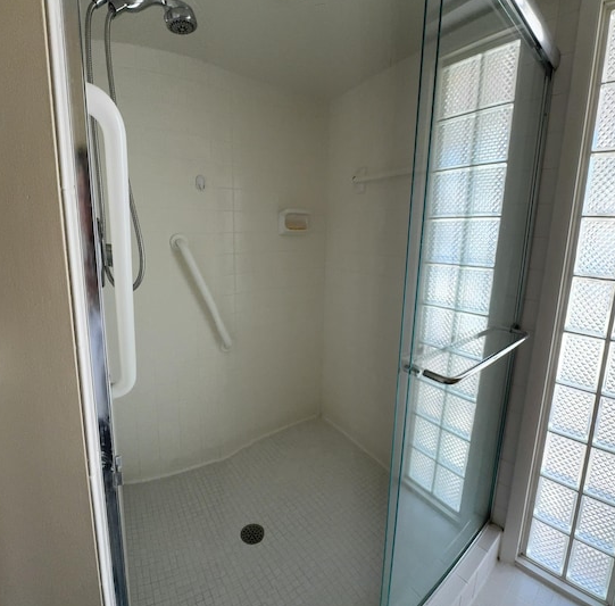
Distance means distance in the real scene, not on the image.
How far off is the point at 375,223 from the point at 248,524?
1623 millimetres

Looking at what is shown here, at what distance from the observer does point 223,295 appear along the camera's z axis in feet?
6.02

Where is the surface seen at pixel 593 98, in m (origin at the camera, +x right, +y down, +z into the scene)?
(0.94, -0.67, 1.06)

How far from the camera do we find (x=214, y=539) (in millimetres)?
1417

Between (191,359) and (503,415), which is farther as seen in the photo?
(191,359)

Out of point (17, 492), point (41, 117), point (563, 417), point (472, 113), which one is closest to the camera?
point (41, 117)

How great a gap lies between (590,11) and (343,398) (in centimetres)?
203

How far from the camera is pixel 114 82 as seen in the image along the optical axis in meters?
1.39

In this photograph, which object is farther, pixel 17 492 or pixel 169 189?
pixel 169 189

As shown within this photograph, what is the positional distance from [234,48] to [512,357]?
5.86 feet

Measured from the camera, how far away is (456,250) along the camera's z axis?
3.36ft

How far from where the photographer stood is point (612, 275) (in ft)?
3.51

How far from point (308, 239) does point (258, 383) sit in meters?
0.97

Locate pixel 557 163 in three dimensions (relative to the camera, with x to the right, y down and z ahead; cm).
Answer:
(87, -48, 112)

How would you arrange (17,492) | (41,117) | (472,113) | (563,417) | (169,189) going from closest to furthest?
(41,117) → (17,492) → (472,113) → (563,417) → (169,189)

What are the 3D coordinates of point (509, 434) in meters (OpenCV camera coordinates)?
(0.83, 0.54, 1.32)

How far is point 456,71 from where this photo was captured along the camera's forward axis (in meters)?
0.87

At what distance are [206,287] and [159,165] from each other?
61 centimetres

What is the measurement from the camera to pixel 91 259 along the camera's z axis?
1.54 ft

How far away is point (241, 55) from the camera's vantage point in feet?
5.04

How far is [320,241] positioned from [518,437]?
1.49 metres

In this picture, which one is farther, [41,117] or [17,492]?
[17,492]

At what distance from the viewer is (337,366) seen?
7.24 feet
